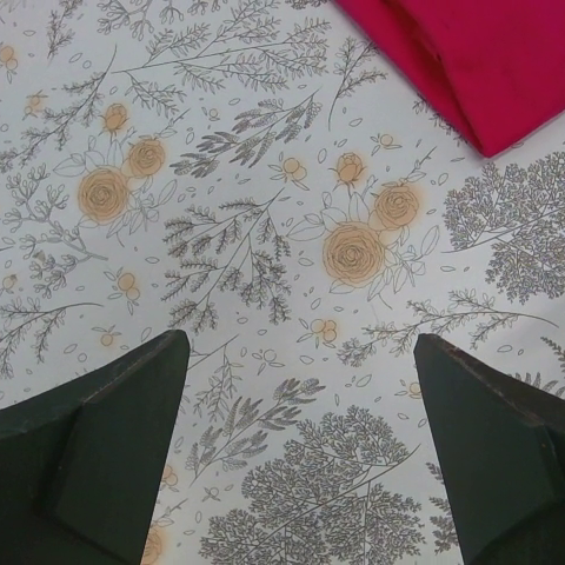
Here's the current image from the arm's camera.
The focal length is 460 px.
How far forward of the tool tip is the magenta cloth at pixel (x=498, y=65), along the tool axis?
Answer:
The remaining forward travel before the fingers are even with the magenta cloth at pixel (x=498, y=65) is 0.189 m.
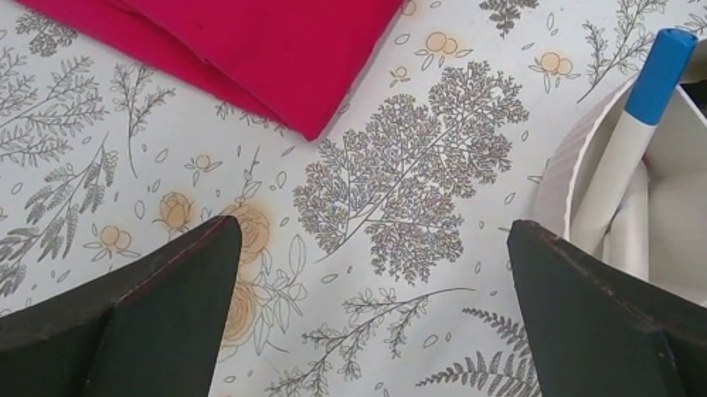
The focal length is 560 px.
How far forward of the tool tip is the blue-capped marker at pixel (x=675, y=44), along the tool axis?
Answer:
The remaining forward travel before the fingers are even with the blue-capped marker at pixel (x=675, y=44) is 0.057 m.
